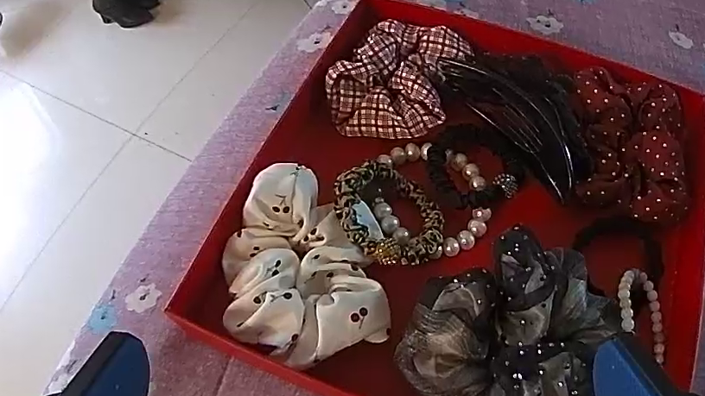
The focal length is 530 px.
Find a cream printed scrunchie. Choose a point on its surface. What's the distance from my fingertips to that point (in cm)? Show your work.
Where the fingertips would meet: pixel (372, 321), depth ≈ 13.1 cm
Cream printed scrunchie: pixel (307, 301), depth ≈ 23.0 cm
Ahead = object depth − fingertip depth = 23.0 − 13.1 = 9.9 cm
Right of the fingertips ≈ -2.9 cm
Down from the fingertips ≈ 1.8 cm
Total distance = √(ahead² + right² + down²) = √(9.9² + (-2.9)² + 1.8²) = 10.5 cm
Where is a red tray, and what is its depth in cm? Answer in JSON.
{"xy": [359, 375], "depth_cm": 22.9}
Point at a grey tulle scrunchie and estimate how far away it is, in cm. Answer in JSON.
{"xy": [508, 340], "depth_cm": 20.3}
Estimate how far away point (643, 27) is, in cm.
37.2
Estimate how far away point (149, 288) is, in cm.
26.4
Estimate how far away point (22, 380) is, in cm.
99.2
